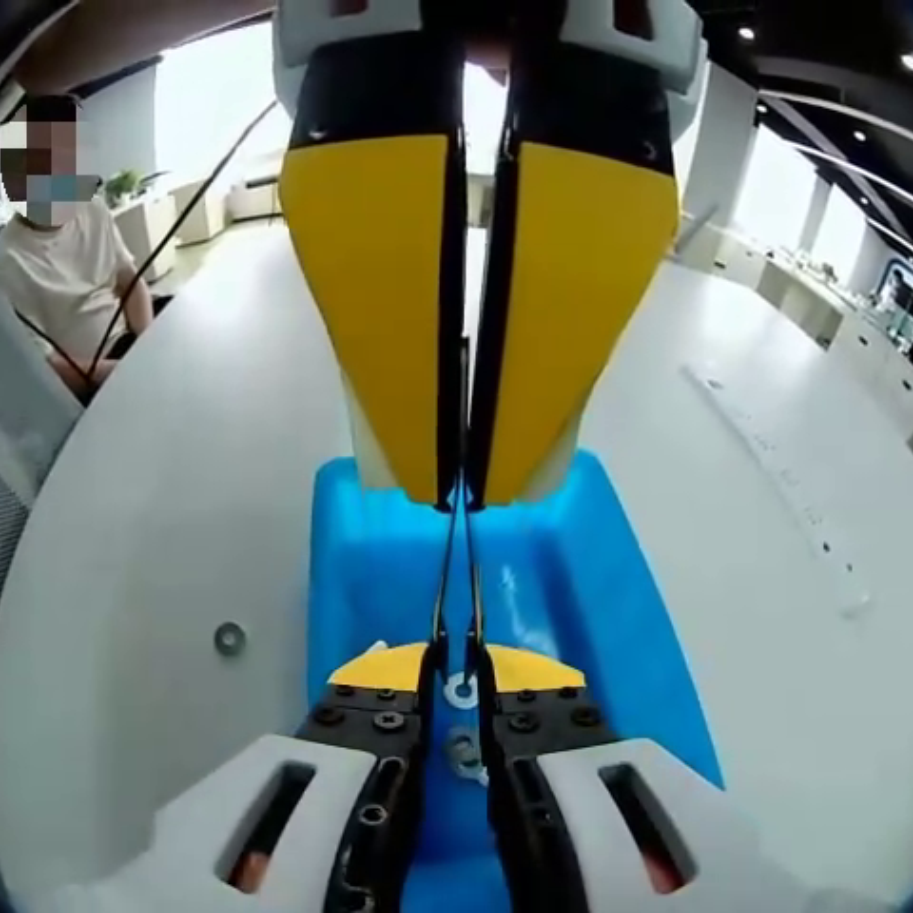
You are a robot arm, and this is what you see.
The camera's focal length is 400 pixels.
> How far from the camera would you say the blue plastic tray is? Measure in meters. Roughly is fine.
~0.18m.
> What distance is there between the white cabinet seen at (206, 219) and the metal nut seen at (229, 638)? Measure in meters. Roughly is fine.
~4.25m.
